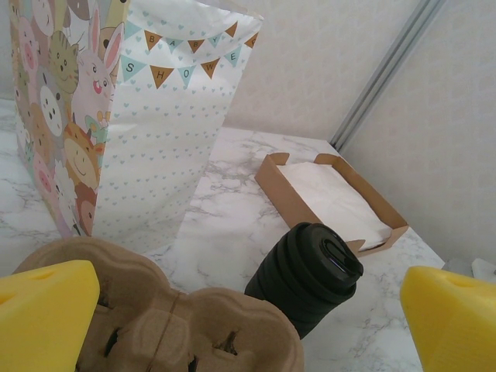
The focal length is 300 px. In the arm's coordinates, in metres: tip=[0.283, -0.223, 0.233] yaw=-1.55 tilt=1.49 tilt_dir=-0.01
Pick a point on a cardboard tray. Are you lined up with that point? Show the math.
Cardboard tray: pixel (293, 209)
Where the gripper would land, going straight down: below the image
Error right in the image ≈ 0.149 m
Error up in the image ≈ 0.315 m
Image right, in the arm's axes = (cos(yaw), sin(yaw)) = (cos(-1.55), sin(-1.55)) = (0.021, -1.000)
Image up, in the arm's axes = (-sin(yaw), cos(yaw)) = (1.000, 0.021)
Move = error right × image right + error up × image up = 0.149 × (0.021, -1.000) + 0.315 × (1.000, 0.021) = (0.318, -0.142) m
New position = tip + move = (0.283, -0.223) + (0.318, -0.142) = (0.601, -0.365) m
Length of the move = √(0.318² + (-0.142)²) = 0.348 m
Lined up (within 0.02 m)? 0.348 ≥ 0.02, so no
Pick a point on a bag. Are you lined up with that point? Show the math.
Bag: pixel (126, 84)
Where the gripper would land, going straight down: below the image
Error right in the image ≈ -0.083 m
Error up in the image ≈ 0.133 m
Image right, in the arm's axes = (cos(yaw), sin(yaw)) = (cos(-1.55), sin(-1.55)) = (0.021, -1.000)
Image up, in the arm's axes = (-sin(yaw), cos(yaw)) = (1.000, 0.021)
Move = error right × image right + error up × image up = -0.083 × (0.021, -1.000) + 0.133 × (1.000, 0.021) = (0.131, 0.086) m
New position = tip + move = (0.283, -0.223) + (0.131, 0.086) = (0.414, -0.137) m
Length of the move = √(0.131² + 0.086²) = 0.157 m
Lined up (within 0.02 m)? 0.157 ≥ 0.02, so no
